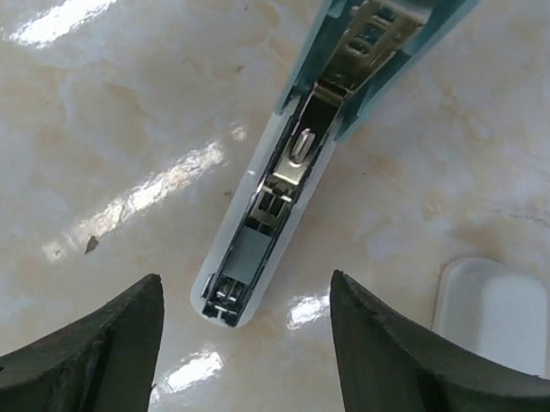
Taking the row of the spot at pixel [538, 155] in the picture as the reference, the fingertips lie below it.
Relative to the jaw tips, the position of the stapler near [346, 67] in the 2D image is higher.
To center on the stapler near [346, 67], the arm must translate right.
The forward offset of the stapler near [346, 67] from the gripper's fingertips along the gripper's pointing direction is 3.5 cm.
